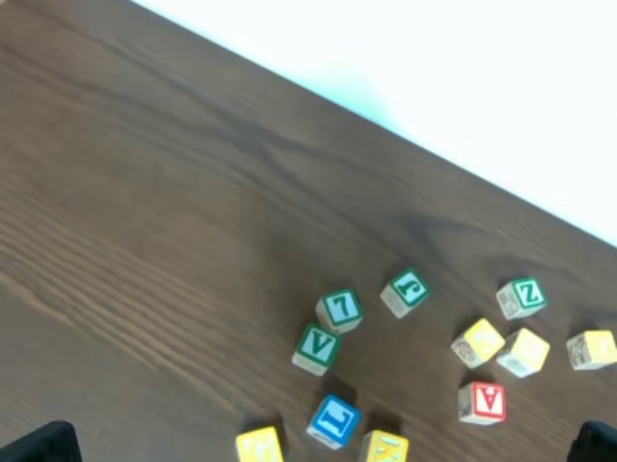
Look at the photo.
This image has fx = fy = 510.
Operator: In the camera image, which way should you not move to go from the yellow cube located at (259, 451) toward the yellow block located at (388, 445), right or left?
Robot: left
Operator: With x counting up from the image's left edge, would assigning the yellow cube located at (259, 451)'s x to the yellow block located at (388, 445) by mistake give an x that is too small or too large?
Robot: too small
